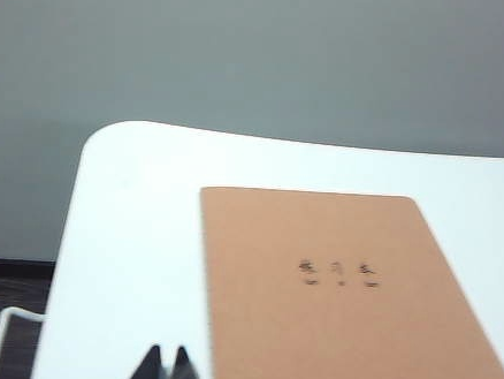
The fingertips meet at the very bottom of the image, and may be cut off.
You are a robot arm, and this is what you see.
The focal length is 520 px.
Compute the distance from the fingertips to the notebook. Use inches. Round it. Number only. 10
